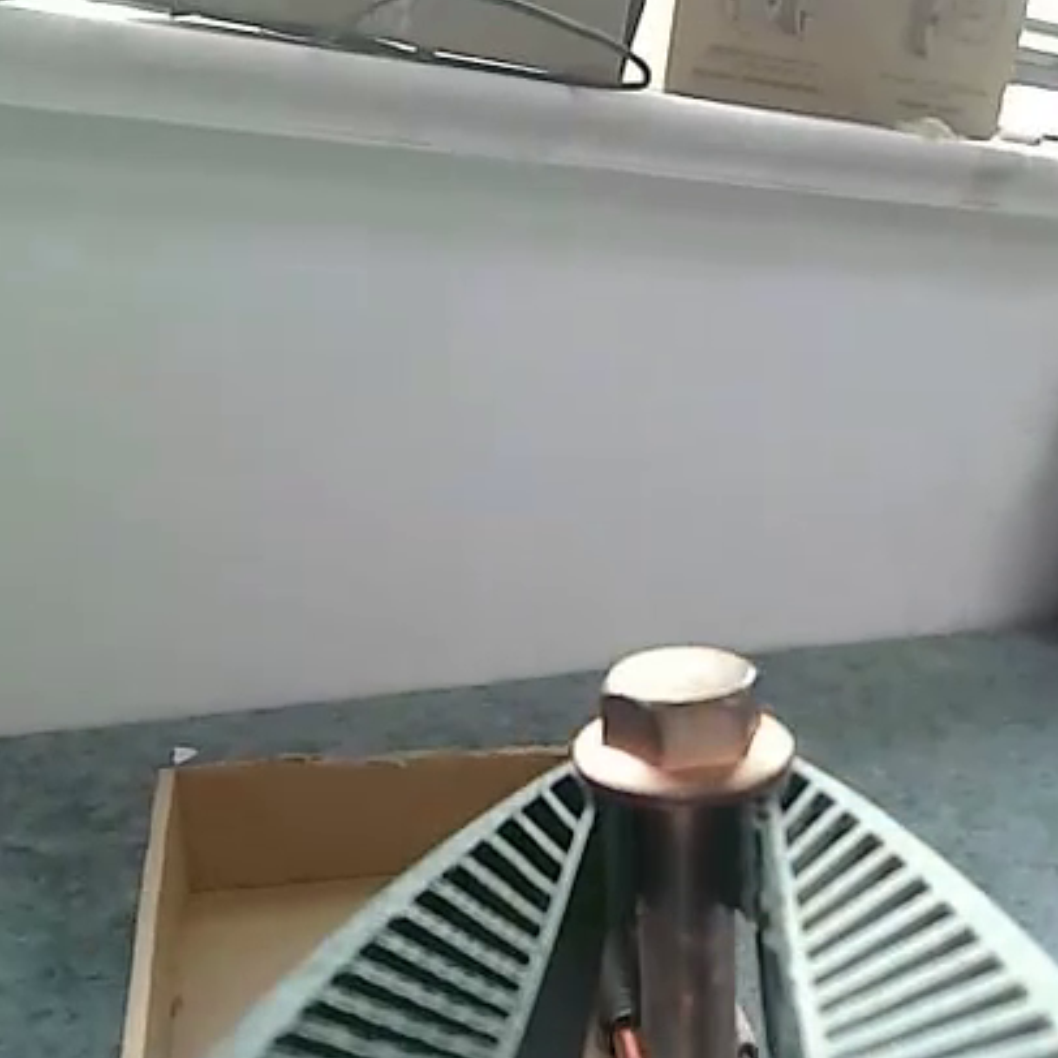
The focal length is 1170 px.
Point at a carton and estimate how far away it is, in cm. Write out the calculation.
Pixel: (837, 37)
Endpoints: (668, 56), (1015, 56)
Size in pixels = 1015 − 668 = 347 px
Actual size ≈ 15.0 cm
Depth = focal length × actual size / size in pixels = 1170 × 15.0 / 347 = 50.6 cm
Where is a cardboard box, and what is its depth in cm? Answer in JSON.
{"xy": [254, 809], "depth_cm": 38.4}
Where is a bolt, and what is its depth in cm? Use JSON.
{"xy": [686, 730], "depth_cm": 11.3}
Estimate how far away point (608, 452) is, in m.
0.525
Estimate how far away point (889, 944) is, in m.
0.096
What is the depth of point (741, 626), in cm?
60.6
